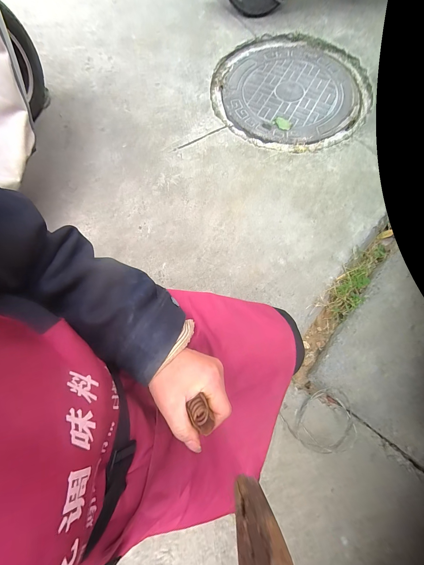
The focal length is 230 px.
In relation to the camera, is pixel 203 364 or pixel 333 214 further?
pixel 333 214

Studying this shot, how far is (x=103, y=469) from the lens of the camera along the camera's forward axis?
0.835 ft

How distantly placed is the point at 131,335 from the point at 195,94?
119.4 cm

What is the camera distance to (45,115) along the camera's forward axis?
100.4 centimetres

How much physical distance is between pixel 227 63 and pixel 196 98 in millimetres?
306

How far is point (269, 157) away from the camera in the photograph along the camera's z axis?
94.9 cm

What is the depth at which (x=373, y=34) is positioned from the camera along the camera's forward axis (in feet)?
3.790

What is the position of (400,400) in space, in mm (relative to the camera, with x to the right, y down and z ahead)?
(528, 330, 656)

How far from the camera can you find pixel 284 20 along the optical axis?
122.4 cm

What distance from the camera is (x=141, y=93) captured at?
1.029 m

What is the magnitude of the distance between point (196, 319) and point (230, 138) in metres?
0.887

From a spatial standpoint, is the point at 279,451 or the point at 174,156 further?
the point at 174,156

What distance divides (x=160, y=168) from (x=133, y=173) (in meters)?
0.107

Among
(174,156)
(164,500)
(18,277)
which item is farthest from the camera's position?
(174,156)

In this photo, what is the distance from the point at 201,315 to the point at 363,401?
56.6 cm

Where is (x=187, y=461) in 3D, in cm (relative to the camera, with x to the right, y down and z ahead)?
(-3.8, 27.9, 36.6)

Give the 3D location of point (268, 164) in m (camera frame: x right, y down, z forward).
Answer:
(0.228, -0.474, 0.939)

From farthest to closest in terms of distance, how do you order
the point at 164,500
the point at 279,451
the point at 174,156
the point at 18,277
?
the point at 174,156 > the point at 279,451 > the point at 164,500 > the point at 18,277

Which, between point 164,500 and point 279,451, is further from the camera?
point 279,451

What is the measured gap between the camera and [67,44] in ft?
3.548

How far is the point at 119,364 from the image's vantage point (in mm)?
270

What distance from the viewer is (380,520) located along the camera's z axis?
60.6cm

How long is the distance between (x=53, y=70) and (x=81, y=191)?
75.0 cm
